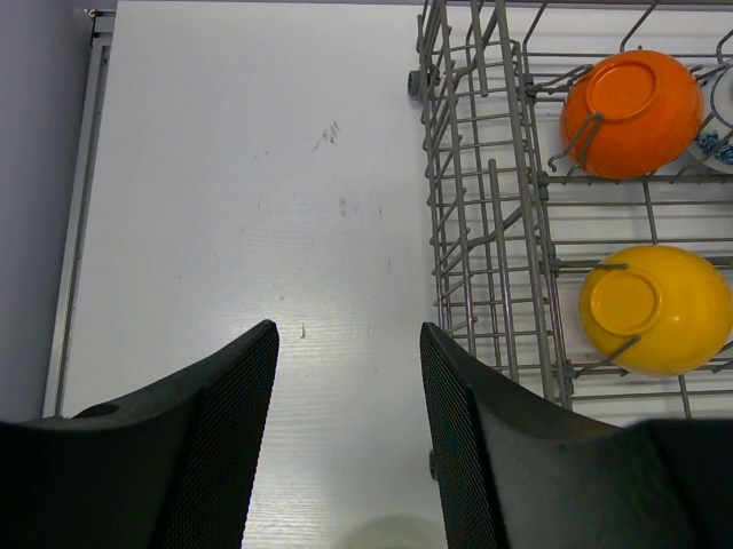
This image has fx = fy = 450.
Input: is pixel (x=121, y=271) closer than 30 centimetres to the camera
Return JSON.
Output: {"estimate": false}
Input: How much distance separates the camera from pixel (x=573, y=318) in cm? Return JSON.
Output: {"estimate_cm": 43.4}
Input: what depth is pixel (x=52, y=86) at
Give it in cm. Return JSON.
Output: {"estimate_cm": 46.8}
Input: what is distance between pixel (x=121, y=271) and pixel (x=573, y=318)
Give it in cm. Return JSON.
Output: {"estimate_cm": 44.6}
